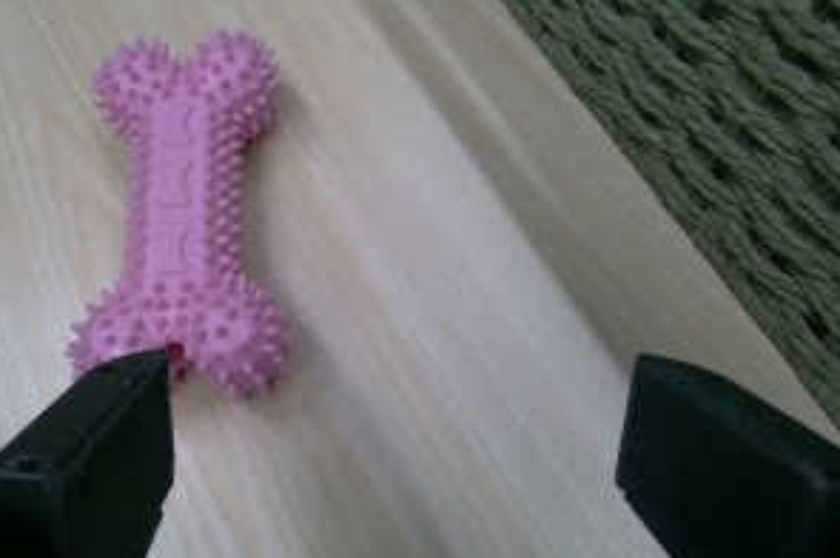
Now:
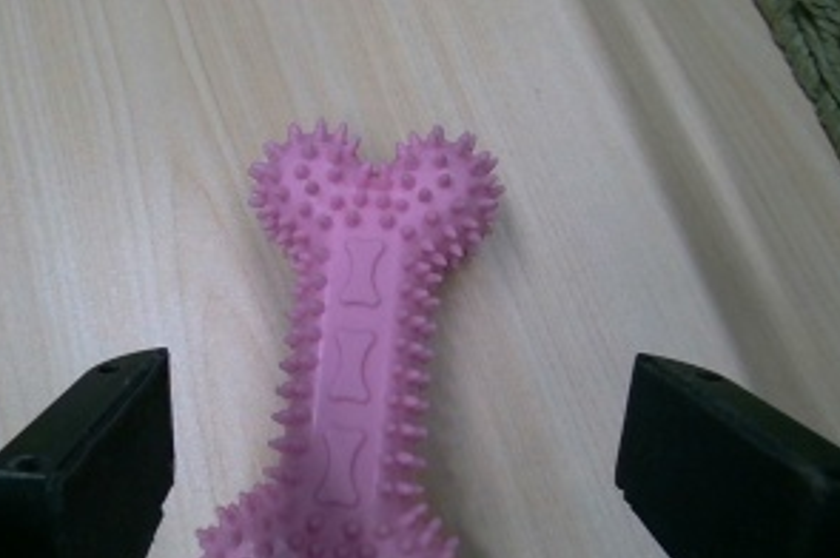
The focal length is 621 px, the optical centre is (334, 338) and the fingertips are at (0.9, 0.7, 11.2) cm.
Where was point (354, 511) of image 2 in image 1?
[186, 274]
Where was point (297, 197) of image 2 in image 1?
[125, 85]
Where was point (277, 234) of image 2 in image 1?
[117, 122]
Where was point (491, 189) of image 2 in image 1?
[268, 64]
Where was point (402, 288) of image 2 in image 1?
[209, 131]
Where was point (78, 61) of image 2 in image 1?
out of view
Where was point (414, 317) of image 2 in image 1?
[220, 149]
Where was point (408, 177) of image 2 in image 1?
[204, 61]
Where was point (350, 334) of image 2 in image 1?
[171, 163]
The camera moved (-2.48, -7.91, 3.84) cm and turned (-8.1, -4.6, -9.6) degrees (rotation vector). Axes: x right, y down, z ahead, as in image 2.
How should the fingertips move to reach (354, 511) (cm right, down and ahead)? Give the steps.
Match in image 1: (186, 274)
Lens distortion: small
Without the rotation = (186, 274) rotated by (8.1, 4.6, 9.6) degrees = (255, 165)
Parallax in y = 165 − 511 = -346 px
Pixels from centre = 165 − 338 = -173 px
Depth = (focal length × move down − pixels from centre × move ahead) / parallax = (621 × (-7.91) − (-173) × 3.84) / (-346) = (-4912.11 − (-664.32)) / (-346) = -4247.79 / (-346) = 12.3 cm
Right of the camera = (x − centre x) × depth / focal length = (354 − 334) × 12.3 / 621 = 0.4 cm
Down from the camera = (y − centre y) × depth / focal length = (511 − 338) × 12.3 / 621 = 3.4 cm
From the fingertips = (right, down, depth) − fingertips = (0.4, 3.4, 12.3) − (0.9, 0.7, 11.2) = (-0.5, 2.7, 1.1) cm
Is that point where the fingertips would close? no
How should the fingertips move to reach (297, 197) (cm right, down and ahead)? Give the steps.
Match in image 1: (125, 85)
Lens distortion: small
Without the rotation = (125, 85) rotated by (8.1, 4.6, 9.6) degrees = (220, -47)
Parallax in y = -47 − 197 = -244 px
Pixels from centre = -47 − 338 = -385 px
Depth = (focal length × move down − pixels from centre × move ahead) / parallax = (621 × (-7.91) − (-385) × 3.84) / (-244) = (-4912.11 − (-1478.4)) / (-244) = -3433.71 / (-244) = 14.1 cm
Right of the camera = (x − centre x) × depth / focal length = (297 − 334) × 14.1 / 621 = -0.8 cm
Down from the camera = (y − centre y) × depth / focal length = (197 − 338) × 14.1 / 621 = -3.2 cm
From the fingertips = (right, down, depth) − fingertips = (-0.8, -3.2, 14.1) − (0.9, 0.7, 11.2) = (-1.7, -3.9, 2.9) cm
Is that point where the fingertips would close? no
